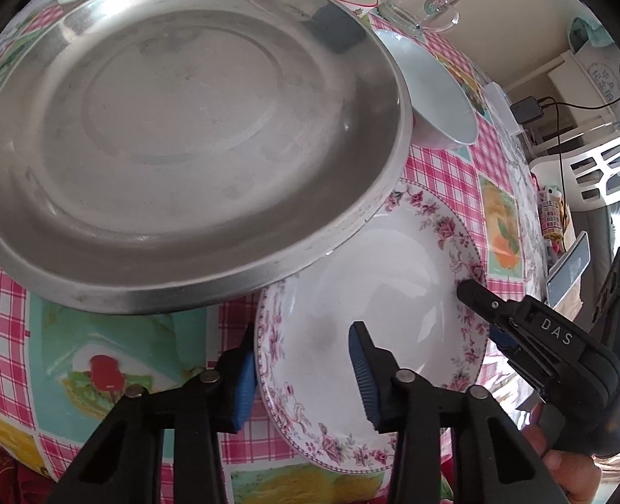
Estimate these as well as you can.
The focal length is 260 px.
Question: I need to know which of the point at <285, 333> and the point at <376, 183> is farther from the camera.
Answer: The point at <285, 333>

Question: What's the depth to the point at <212, 355> in meters?
Answer: 0.11 metres

Question: How much further from the camera does the point at <341, 341> appear to be than the point at <279, 129> in meters?
Answer: 0.02 metres

Question: which of the point at <194, 57> and the point at <417, 167> does the camera see from farther away
Answer: The point at <417, 167>

Question: What's the length of the vector from the point at <285, 333> to the point at <212, 355> in meters?
Answer: 0.04 metres

Question: Find the distance between the point at <417, 167> and the point at <341, 341>. Report lengths in meters.
Answer: 0.15 metres

